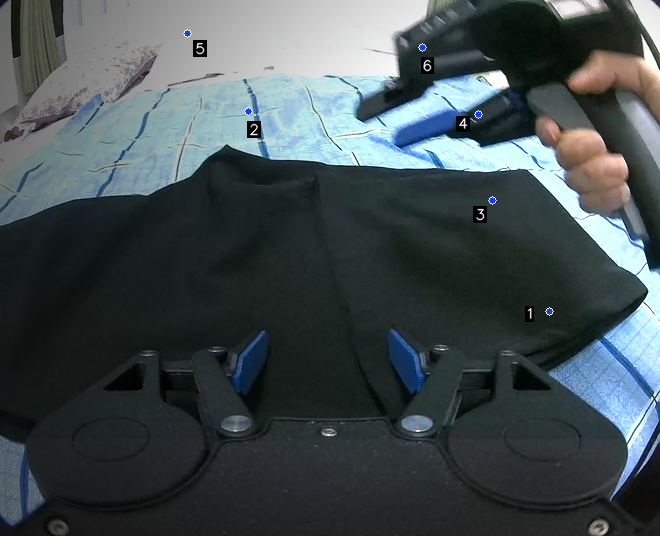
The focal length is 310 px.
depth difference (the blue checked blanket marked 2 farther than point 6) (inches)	12.8
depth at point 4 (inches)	6.8
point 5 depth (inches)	29.9
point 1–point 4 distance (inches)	5.6
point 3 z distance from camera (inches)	10.4
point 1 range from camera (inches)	6.6
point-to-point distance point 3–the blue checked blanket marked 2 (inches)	15.3
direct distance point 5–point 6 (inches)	41.9
